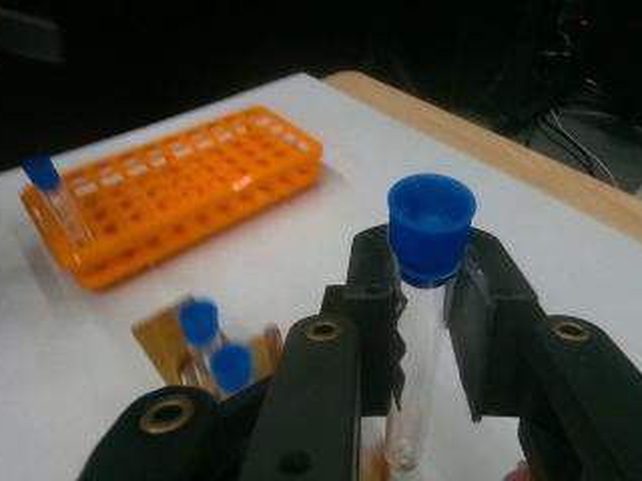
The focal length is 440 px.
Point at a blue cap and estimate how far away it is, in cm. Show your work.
Pixel: (430, 199)
Edges: (431, 175), (431, 285)
Size in the image = 285 − 175 = 110 px
True size ≈ 1.9 cm
Distance from the camera = focal length × true size ÷ size in the image = 440 × 1.9 ÷ 110 = 7.6 cm
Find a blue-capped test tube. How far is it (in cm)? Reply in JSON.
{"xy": [41, 171], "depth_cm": 27.8}
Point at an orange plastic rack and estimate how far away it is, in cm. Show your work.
Pixel: (165, 193)
Edges: (47, 245), (309, 137)
Size in the image = √((309 − 47)² + (245 − 137)²) = 283 px
True size ≈ 23.7 cm
Distance from the camera = focal length × true size ÷ size in the image = 440 × 23.7 ÷ 283 = 36.8 cm
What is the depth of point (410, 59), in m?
1.664
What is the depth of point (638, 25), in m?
1.591
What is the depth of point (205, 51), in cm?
115.7
